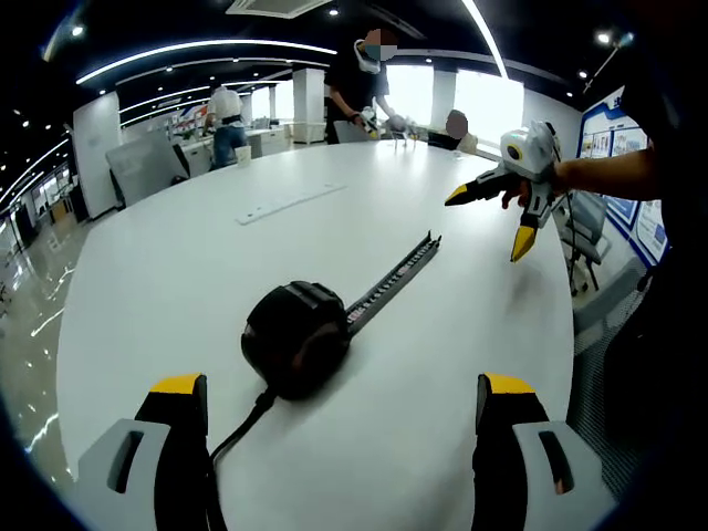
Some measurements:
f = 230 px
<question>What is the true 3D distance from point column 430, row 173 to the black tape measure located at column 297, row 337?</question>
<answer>approximately 85.8 cm</answer>
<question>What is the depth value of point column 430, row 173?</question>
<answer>approximately 80.3 cm</answer>
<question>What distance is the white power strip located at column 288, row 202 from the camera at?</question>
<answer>approximately 48.4 cm</answer>
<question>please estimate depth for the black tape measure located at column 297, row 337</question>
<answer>approximately 13.7 cm</answer>
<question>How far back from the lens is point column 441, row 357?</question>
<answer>approximately 20.6 cm</answer>
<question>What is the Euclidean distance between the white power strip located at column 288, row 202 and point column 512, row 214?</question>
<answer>approximately 60.8 cm</answer>
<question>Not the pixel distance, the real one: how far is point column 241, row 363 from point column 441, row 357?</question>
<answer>approximately 19.2 cm</answer>
